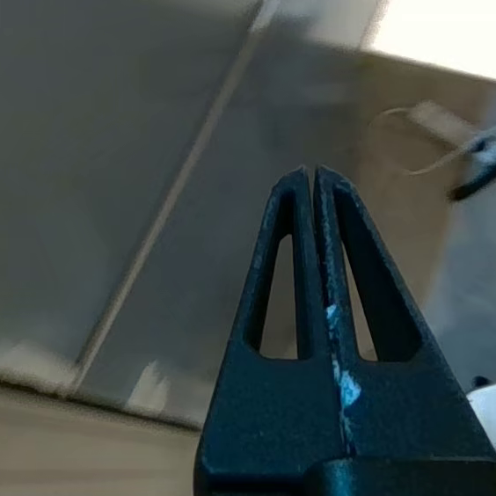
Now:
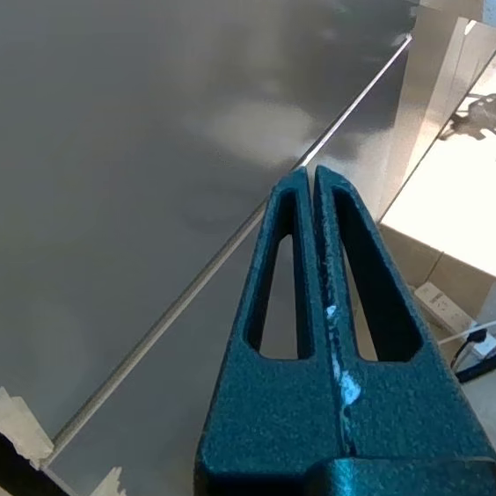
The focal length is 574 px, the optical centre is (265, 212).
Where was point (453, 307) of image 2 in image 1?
[454, 120]
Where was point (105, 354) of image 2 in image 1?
[104, 270]
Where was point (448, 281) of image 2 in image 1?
[444, 94]
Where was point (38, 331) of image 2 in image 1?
[22, 273]
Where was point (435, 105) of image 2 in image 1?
out of view
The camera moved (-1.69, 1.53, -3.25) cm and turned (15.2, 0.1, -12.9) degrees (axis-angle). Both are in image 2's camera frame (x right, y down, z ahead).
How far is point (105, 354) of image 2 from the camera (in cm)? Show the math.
Same point in image 1: (104, 270)
Lens distortion: small
With the camera's turn undone = (104, 270) rotated by (-15.2, -0.1, 12.9) degrees = (67, 390)
Shift in x = 67 - 105 = -38 px
Pixels from centre = 67 - 265 = -198 px
Depth = (focal length * move right - pixels from centre * move ahead) / shift = (574 * (-1.69) - (-198) * (-3.25)) / (-38) = (-970.06 - 643.5) / (-38) = -1613.56 / (-38) = 42.5 cm
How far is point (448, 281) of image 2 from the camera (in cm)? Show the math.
Same point in image 1: (444, 94)
Lens distortion: small
With the camera's turn undone = (444, 94) rotated by (-15.2, -0.1, 12.9) degrees = (446, 289)
Shift in y = 289 - 281 = 8 px, too small to triangulate
Depth by eye ≈ 139.7 cm
